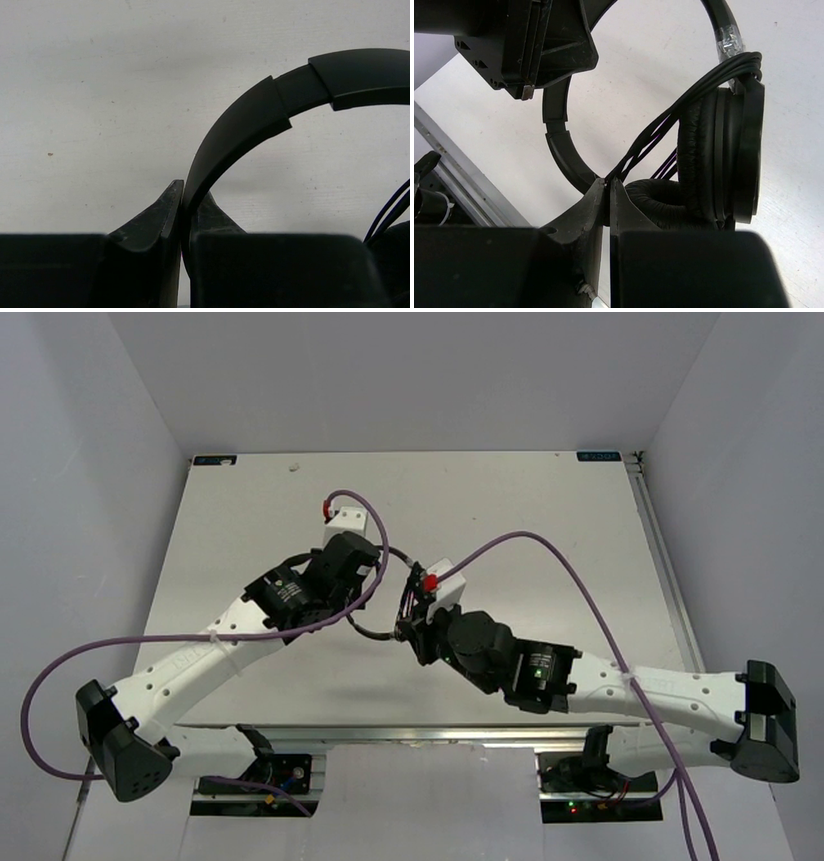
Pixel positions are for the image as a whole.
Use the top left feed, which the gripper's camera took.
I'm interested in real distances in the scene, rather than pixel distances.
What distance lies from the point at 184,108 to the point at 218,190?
109 millimetres

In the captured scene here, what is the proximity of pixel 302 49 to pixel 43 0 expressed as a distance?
33.0cm

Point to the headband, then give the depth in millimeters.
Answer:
[249,123], 86 millimeters

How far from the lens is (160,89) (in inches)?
13.78

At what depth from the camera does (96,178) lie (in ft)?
1.170

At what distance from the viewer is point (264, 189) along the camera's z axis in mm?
348

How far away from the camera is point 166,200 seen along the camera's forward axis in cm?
11.1

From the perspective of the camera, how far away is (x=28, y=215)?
0.362m

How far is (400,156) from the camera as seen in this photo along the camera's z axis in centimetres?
34.0

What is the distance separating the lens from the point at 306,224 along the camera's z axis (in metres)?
0.347

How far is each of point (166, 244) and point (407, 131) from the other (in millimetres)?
369

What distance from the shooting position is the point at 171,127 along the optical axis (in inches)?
13.81

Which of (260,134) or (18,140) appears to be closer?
(260,134)

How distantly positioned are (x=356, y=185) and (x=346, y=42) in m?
0.172

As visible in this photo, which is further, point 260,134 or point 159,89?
point 159,89

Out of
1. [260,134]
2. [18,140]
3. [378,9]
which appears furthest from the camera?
[18,140]

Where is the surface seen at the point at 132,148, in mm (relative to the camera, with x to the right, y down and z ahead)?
(-90, -7, 354)

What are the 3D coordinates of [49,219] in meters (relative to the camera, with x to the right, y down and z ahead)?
(-0.201, 0.085, 0.361)
